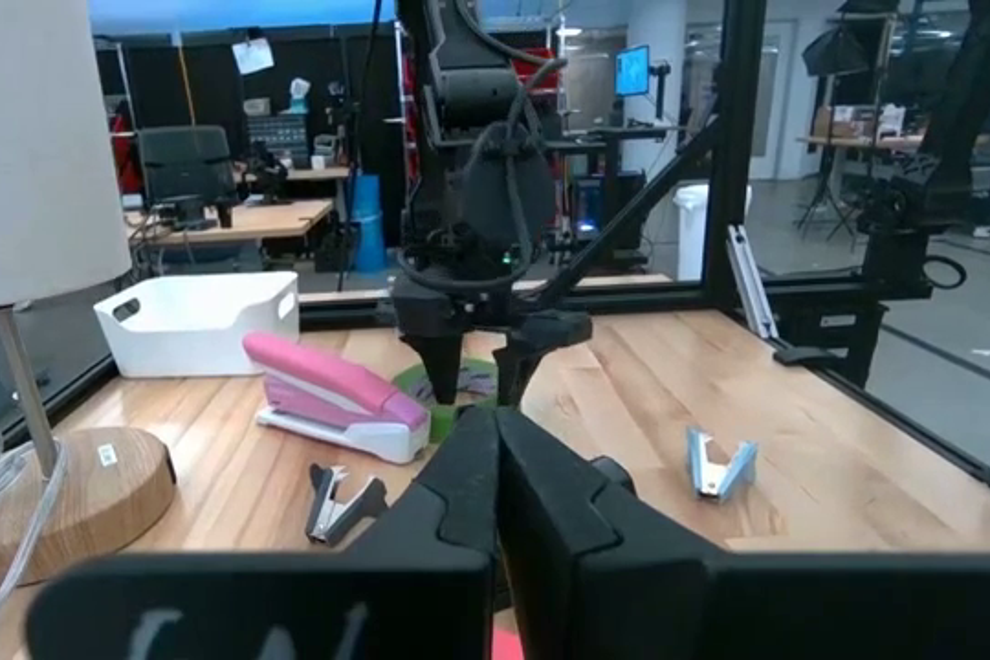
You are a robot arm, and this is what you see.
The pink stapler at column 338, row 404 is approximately 6.6 cm in width.
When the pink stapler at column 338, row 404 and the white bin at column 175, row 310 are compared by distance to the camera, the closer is the pink stapler.
